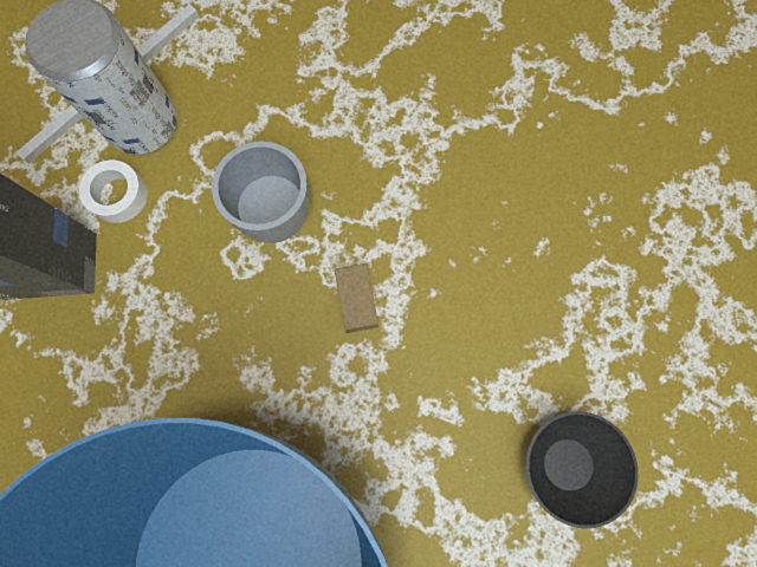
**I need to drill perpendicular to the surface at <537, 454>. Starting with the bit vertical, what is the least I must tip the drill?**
56°

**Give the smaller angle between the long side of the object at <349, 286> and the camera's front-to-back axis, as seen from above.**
10°

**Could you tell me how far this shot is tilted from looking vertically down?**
13°

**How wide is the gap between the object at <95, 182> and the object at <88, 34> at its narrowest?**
0.013 m

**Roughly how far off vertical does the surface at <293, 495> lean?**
90°

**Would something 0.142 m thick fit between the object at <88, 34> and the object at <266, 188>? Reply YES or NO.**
NO

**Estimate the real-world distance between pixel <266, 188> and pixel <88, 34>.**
0.169 m

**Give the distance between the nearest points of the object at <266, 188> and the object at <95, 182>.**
0.075 m

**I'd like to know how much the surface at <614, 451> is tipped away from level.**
57°

